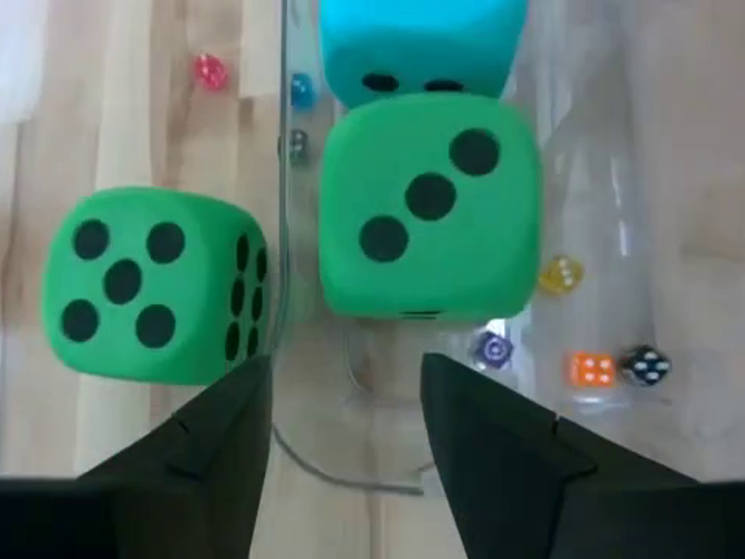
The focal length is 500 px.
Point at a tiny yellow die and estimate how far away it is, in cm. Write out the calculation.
Position in the image: (559, 278)
Edges: (548, 292), (574, 259)
Span in pixels = sqrt((574 - 548)**2 + (292 - 259)**2) = 42 px
Actual span ~ 1.9 cm
Distance from the camera = focal length * actual span / span in pixels = 500 * 1.9 / 42 = 22.6 cm
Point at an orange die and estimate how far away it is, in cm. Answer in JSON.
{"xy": [590, 365], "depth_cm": 23.0}
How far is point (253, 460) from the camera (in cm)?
8.5
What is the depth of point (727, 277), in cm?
22.6
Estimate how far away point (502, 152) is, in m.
0.17
